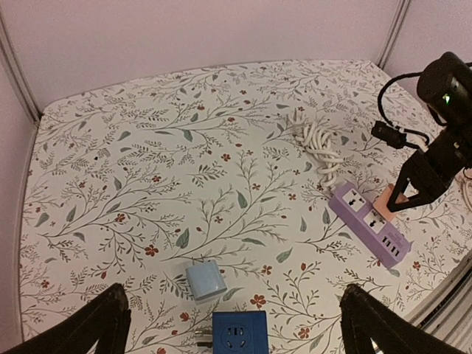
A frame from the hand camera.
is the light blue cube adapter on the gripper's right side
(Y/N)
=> N
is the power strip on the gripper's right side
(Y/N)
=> Y
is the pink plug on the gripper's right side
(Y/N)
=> Y
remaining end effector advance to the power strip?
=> About 22.7 cm
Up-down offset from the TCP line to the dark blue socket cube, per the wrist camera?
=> 16.0 cm down
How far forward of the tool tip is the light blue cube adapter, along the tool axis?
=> About 14.7 cm
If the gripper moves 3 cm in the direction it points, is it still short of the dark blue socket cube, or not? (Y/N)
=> Y
